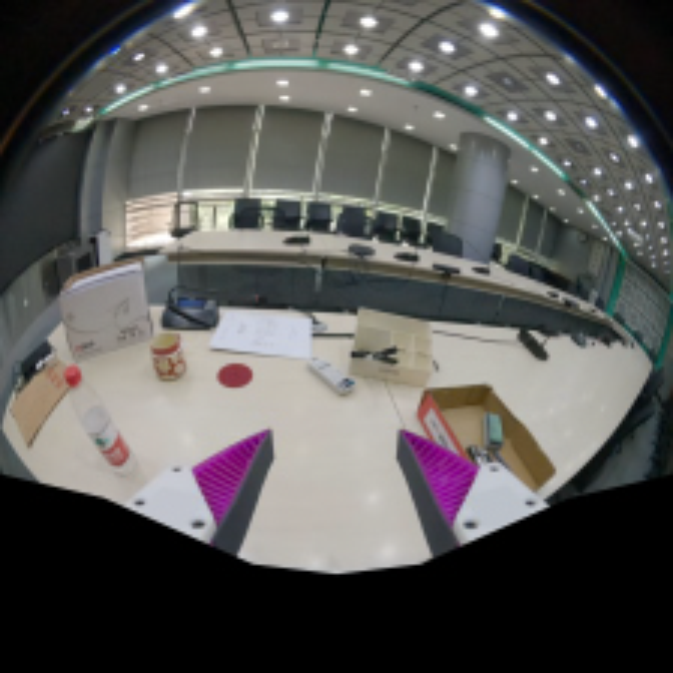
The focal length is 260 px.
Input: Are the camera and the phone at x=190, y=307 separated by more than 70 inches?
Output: No
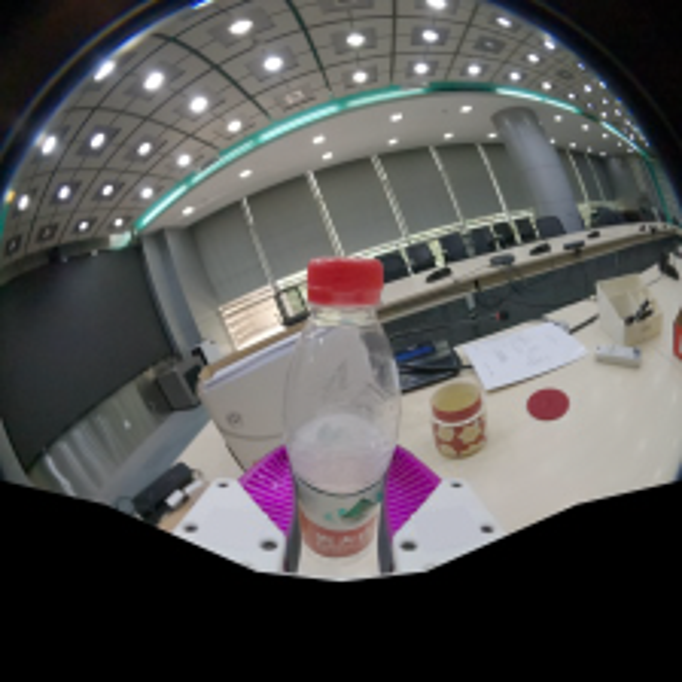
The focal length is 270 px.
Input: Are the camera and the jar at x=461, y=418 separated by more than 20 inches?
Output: No
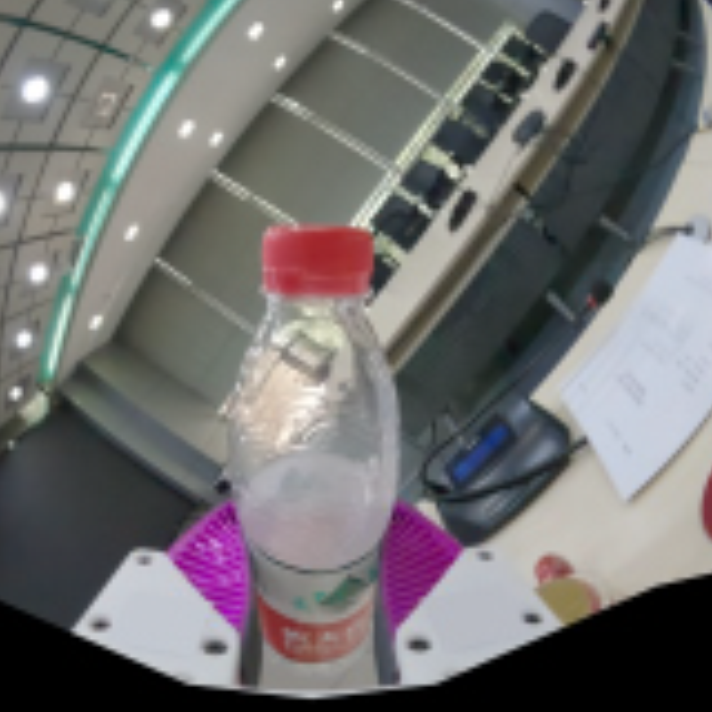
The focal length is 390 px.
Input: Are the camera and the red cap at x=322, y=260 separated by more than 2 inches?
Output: Yes
